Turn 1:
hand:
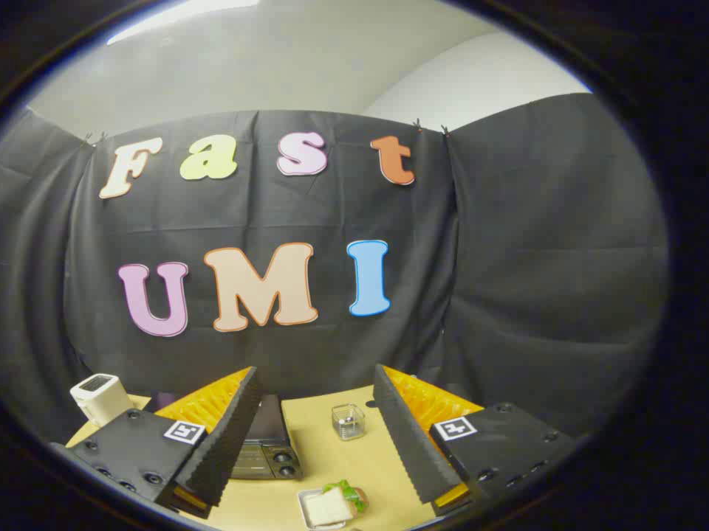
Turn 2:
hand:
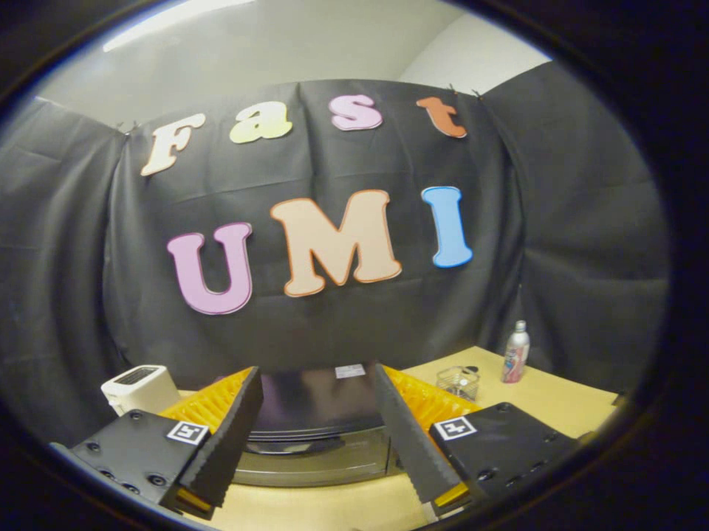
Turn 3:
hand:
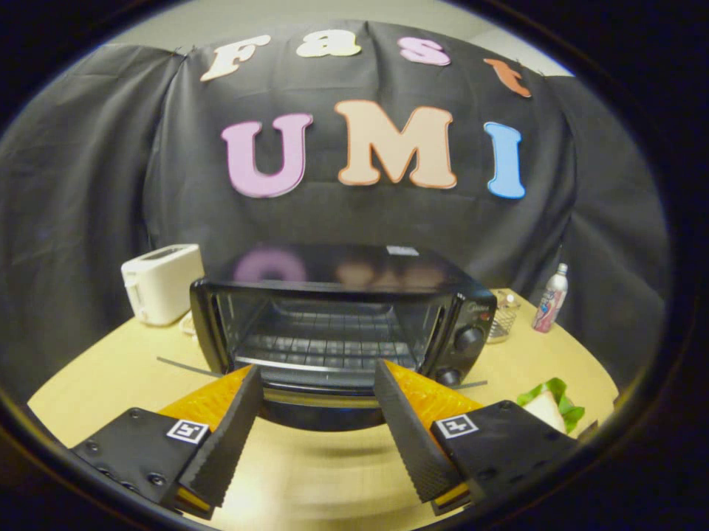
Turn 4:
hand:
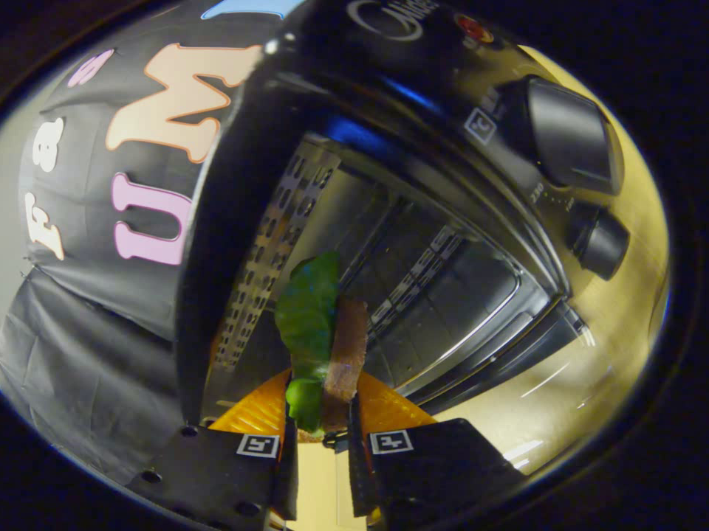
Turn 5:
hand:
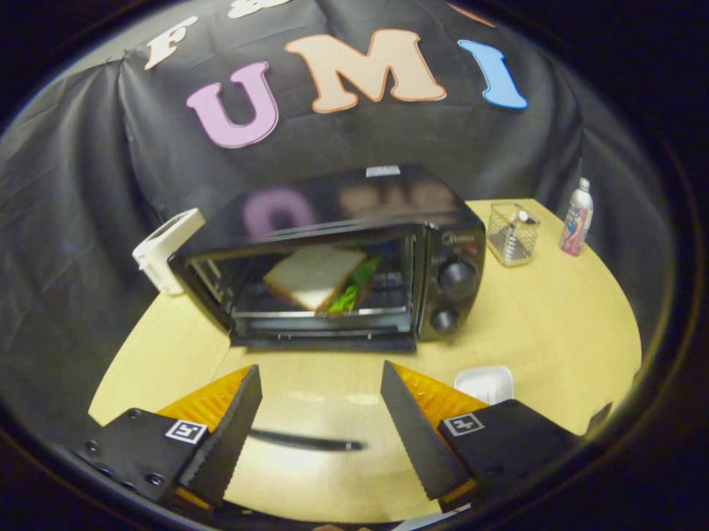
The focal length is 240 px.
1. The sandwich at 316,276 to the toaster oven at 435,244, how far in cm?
approximately 15.3 cm
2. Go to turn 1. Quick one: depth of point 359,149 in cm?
approximately 93.8 cm
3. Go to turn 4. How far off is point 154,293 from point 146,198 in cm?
approximately 38.4 cm
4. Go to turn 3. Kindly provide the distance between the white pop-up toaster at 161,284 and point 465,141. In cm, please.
approximately 95.8 cm
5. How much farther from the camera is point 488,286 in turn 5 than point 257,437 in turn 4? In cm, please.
31.6 cm
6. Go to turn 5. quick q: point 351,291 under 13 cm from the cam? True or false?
false
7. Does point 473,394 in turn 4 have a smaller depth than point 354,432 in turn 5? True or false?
true
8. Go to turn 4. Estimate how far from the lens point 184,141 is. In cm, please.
approximately 36.2 cm
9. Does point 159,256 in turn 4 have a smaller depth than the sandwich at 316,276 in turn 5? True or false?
false
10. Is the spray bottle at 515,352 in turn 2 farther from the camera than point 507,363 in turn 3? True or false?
true
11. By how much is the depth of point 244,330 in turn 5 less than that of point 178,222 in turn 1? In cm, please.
35.7 cm
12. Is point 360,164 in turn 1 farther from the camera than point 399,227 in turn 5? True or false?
true
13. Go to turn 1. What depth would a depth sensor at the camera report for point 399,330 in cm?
approximately 93.0 cm
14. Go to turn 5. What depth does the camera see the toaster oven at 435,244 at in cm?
approximately 19.6 cm
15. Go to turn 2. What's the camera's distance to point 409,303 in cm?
approximately 75.9 cm
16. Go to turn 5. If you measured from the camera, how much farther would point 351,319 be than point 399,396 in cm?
approximately 19.4 cm
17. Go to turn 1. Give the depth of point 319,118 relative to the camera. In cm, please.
approximately 88.7 cm
